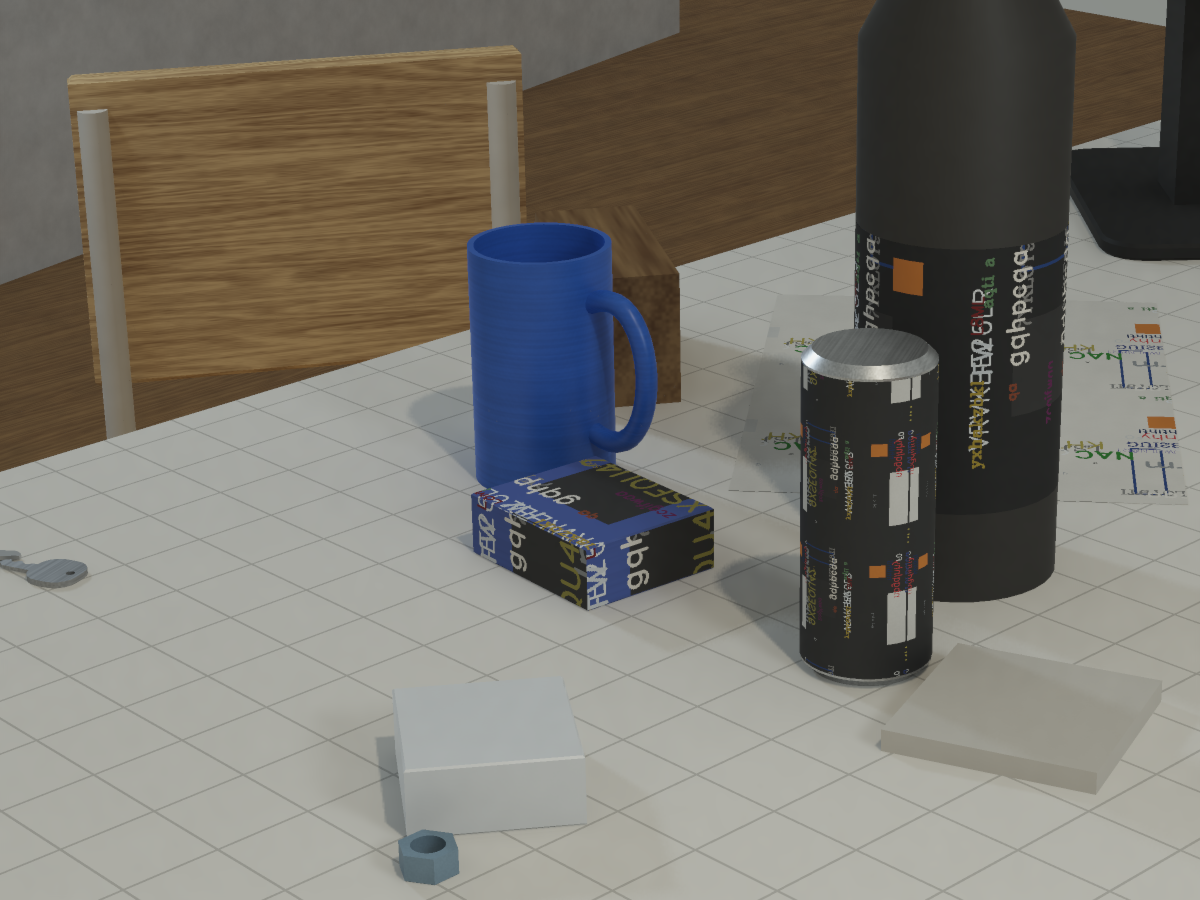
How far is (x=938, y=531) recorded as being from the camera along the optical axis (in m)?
1.15

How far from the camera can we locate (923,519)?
106.9cm

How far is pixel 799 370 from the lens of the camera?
1.44 metres

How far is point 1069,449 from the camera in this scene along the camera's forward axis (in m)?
1.32

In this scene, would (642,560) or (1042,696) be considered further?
(642,560)

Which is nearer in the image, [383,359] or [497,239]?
[497,239]

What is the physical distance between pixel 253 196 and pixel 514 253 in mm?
1323

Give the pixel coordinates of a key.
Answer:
[49, 572]

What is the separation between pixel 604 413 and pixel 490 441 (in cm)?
5.5

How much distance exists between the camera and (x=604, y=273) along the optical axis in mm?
1259

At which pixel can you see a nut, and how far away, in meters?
[428, 857], 0.949 meters

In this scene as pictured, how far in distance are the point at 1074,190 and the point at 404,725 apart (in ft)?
2.75

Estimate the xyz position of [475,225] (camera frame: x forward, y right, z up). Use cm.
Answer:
(263.8, -11.9, 21.5)

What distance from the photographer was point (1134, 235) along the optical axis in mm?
1616

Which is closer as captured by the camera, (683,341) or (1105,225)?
(683,341)

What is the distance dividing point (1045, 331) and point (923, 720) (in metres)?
0.19

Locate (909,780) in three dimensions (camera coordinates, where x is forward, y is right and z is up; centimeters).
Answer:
(101.5, 11.4, -12.2)

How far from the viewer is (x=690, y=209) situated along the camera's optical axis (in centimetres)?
511.2

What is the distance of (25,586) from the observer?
1198 mm
